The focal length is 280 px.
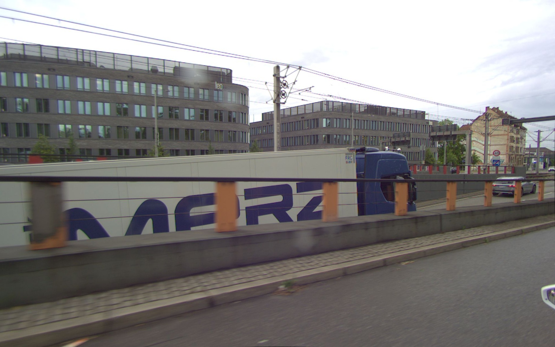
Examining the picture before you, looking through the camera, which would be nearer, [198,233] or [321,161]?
[198,233]

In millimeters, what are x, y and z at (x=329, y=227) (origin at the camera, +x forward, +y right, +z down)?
(5151, 896, 900)

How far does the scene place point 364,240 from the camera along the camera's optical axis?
5376 mm

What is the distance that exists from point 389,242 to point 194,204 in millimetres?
3929

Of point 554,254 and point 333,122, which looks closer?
point 554,254

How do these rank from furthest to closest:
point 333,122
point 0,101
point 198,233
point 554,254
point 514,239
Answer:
point 333,122 → point 0,101 → point 514,239 → point 554,254 → point 198,233

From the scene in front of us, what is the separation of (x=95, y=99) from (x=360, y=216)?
51372 millimetres

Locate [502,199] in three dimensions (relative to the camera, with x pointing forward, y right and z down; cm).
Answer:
(2091, 1636, 167)

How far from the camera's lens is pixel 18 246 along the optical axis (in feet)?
13.2

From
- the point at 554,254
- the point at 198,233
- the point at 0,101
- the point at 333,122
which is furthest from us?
the point at 333,122

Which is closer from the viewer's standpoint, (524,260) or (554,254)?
(524,260)

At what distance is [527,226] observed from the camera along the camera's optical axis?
8.36m

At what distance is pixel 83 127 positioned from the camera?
4576cm

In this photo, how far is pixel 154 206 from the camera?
4.95 meters

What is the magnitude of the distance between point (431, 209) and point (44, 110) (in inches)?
2125

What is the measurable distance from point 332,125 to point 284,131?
45.6 feet

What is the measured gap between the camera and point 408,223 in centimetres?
612

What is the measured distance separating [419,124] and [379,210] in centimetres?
8058

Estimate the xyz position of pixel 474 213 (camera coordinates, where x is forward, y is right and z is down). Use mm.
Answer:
(7718, 5289, 982)

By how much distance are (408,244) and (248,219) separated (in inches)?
135

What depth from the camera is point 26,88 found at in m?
43.0

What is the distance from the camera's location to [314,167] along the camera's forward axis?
22.3 feet

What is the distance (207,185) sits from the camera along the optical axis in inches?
216
